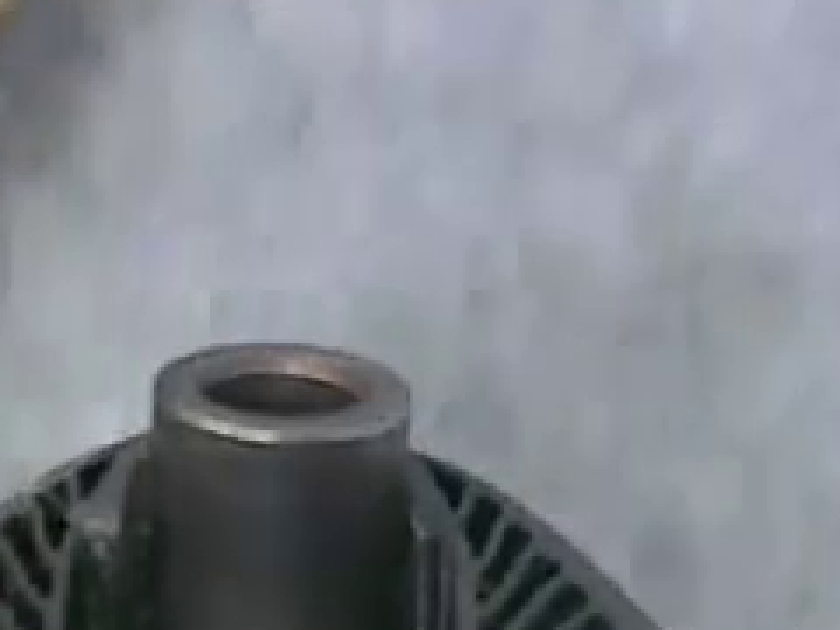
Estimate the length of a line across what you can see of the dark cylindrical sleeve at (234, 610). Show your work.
Physical size ~ 2.1 cm
Opposite edges: (129, 608), (415, 616)
Size in the image = sqrt((415 - 129)**2 + (616 - 608)**2) = 286 px
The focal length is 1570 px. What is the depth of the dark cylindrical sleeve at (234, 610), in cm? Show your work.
Depth = focal length * physical size / size in the image = 1570 * 2.1 / 286 = 11.5 cm
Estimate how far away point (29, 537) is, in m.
0.112
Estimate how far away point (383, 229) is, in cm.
22.9
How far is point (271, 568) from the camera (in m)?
0.108
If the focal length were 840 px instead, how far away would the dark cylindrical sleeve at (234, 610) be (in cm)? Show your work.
Depth = focal length * physical size / size in the image = 840 * 2.1 / 286 = 6.2 cm
